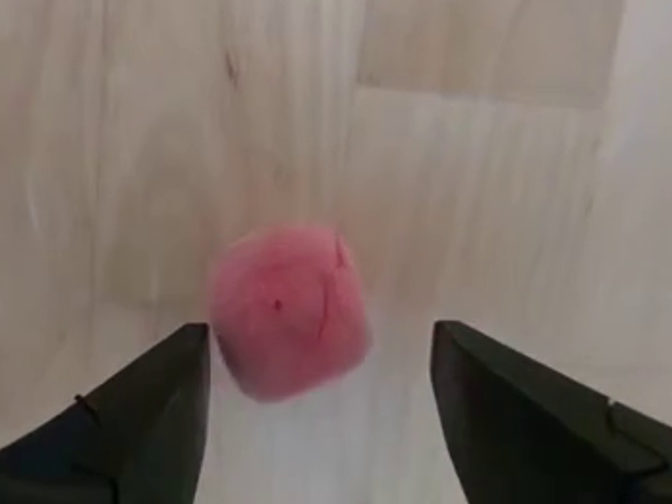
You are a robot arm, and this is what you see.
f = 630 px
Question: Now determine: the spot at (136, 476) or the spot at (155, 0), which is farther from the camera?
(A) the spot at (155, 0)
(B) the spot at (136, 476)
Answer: A

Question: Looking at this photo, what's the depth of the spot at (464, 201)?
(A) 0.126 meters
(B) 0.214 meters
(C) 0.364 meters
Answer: A

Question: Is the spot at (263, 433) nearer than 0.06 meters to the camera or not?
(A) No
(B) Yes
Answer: A

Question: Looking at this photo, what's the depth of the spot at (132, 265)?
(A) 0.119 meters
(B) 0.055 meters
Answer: A

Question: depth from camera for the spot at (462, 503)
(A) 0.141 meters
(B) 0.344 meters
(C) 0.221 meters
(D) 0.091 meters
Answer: A

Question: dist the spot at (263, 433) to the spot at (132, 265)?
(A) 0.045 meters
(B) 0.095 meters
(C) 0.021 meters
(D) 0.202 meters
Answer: A

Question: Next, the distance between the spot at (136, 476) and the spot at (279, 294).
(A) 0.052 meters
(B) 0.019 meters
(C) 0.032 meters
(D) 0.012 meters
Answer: A

